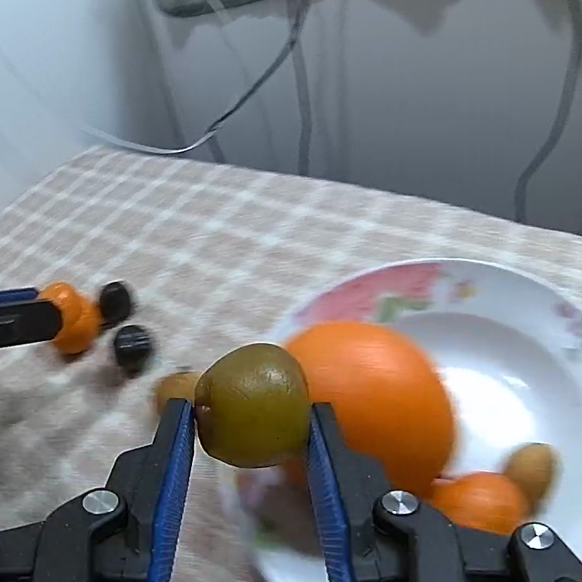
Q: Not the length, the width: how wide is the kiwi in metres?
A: about 0.029 meters
